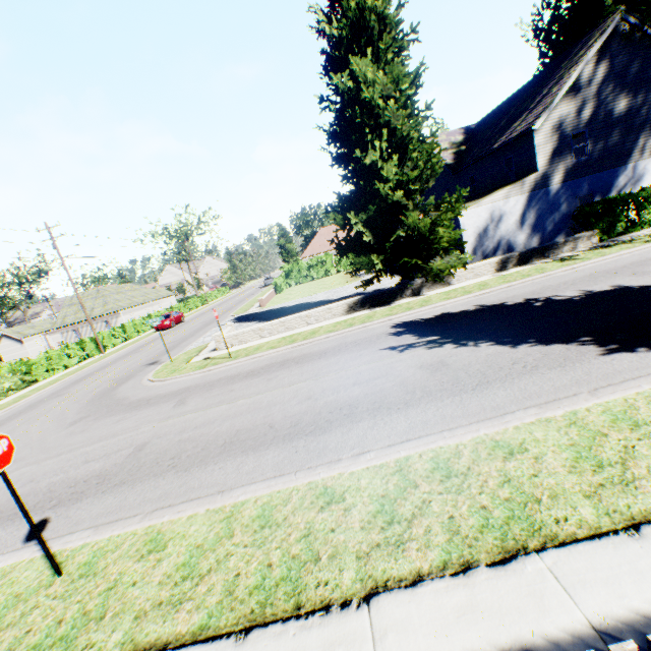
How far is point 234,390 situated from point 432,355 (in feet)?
20.8

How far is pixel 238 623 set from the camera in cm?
339

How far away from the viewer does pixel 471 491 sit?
13.7ft

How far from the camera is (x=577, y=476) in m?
3.96

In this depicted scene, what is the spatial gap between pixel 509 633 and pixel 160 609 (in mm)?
3685

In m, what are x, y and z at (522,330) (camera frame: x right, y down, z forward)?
(5.41, 0.13, 8.95)

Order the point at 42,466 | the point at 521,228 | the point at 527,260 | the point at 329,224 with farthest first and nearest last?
the point at 329,224 → the point at 521,228 → the point at 527,260 → the point at 42,466

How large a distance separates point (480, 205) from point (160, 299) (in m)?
59.8

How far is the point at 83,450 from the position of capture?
365 inches

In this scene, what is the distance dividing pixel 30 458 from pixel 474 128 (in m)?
39.1

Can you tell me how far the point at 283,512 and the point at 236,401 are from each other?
17.7ft

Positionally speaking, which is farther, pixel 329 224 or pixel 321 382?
pixel 329 224

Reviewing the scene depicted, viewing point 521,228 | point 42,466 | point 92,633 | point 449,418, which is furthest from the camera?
point 521,228

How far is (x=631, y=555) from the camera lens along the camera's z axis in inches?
118

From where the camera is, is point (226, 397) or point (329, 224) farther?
point (329, 224)

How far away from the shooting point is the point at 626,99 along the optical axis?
18.5 meters

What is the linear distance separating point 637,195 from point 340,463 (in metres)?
20.9

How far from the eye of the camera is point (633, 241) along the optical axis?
1498cm

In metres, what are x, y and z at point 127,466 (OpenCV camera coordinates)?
(-4.64, 3.31, 7.64)

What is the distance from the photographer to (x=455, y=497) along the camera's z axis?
4.14 meters

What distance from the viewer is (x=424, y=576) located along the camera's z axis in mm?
3330

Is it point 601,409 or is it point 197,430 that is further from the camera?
point 197,430

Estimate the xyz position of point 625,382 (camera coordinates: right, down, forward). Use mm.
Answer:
(5152, 988, 5598)
